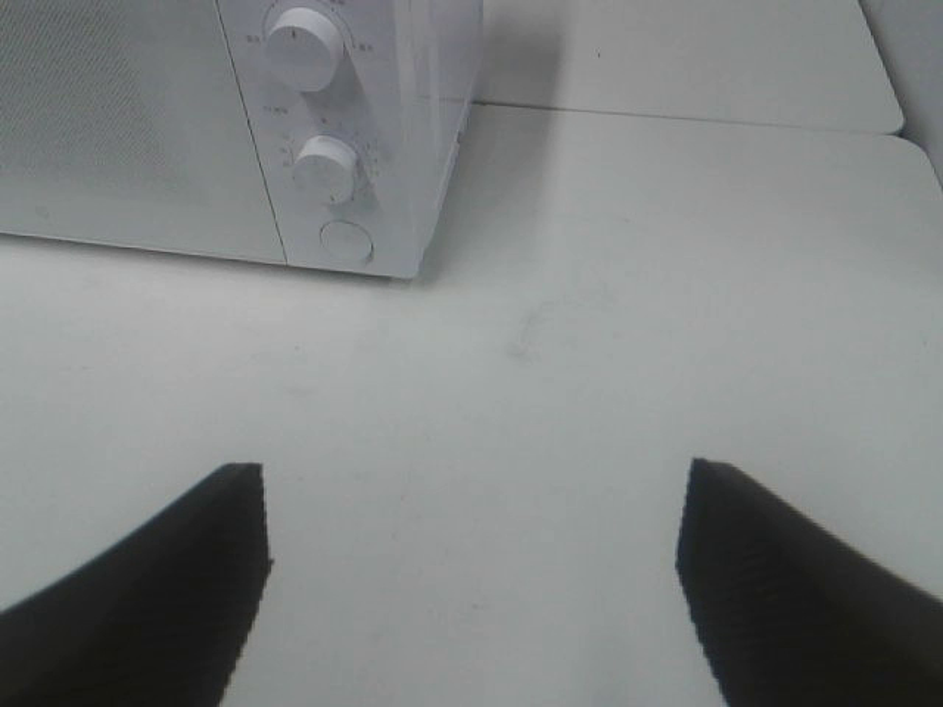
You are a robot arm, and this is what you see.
**Question:** What is the distance that the fingertips are from the microwave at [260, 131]? (in mm) A rough figure will do. Reply in plain English.
**Answer:** It's 366 millimeters.

**Question:** gripper to the timer knob at [302, 40] move?? left right up down fwd back
(in mm) A rough figure will do. Reply in plain English.
**Answer:** The move is 78 millimeters to the left, 73 millimeters up and 292 millimeters forward.

